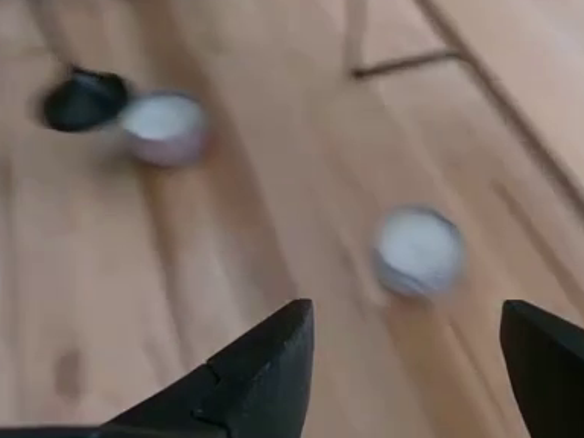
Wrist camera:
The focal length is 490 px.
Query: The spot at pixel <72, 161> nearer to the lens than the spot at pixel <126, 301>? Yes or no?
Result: no
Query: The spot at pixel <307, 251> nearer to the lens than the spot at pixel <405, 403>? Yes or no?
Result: no
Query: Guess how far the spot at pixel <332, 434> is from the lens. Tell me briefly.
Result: Roughly 11.7 inches from the viewpoint.
